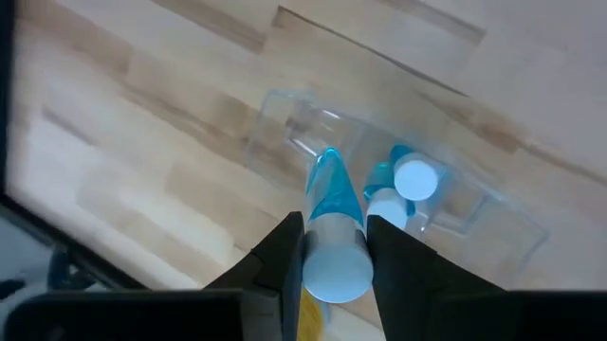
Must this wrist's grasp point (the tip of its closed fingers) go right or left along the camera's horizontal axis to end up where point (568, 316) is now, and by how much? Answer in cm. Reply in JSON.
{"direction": "right", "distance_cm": 2.1}

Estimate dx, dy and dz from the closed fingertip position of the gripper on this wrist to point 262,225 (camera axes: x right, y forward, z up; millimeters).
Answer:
(-54, 199, -33)

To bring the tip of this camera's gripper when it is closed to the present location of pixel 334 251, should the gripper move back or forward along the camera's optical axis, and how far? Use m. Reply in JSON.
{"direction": "back", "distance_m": 0.019}

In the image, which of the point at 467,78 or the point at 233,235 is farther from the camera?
the point at 233,235

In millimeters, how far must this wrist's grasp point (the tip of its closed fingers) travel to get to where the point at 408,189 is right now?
82

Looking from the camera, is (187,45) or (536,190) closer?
(536,190)

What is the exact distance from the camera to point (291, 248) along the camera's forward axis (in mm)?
78

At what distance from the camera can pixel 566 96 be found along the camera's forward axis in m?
0.21

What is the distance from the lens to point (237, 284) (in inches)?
2.36

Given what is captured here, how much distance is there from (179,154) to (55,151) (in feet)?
0.60

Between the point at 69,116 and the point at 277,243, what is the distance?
15.13 inches

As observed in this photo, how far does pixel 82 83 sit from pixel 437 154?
0.37 meters

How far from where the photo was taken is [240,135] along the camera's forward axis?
11.40 inches

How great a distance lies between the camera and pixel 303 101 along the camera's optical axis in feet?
0.87

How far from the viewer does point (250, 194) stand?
11.93 inches

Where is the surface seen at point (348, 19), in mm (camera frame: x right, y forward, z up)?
(33, 237, 120)

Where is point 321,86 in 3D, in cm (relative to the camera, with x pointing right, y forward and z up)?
(1.2, 25.7, 7.3)

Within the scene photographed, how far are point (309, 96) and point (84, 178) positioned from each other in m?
0.30

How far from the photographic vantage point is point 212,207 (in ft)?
1.05

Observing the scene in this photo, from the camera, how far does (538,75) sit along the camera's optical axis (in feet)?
0.69

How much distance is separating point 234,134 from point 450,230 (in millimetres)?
209

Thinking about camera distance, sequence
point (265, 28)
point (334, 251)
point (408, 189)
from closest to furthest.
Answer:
1. point (334, 251)
2. point (408, 189)
3. point (265, 28)

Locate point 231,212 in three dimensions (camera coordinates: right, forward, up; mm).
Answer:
(-76, 315, -40)

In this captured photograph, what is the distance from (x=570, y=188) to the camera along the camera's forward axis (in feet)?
0.73

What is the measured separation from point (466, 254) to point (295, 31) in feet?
0.77

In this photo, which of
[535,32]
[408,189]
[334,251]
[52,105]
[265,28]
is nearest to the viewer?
[334,251]
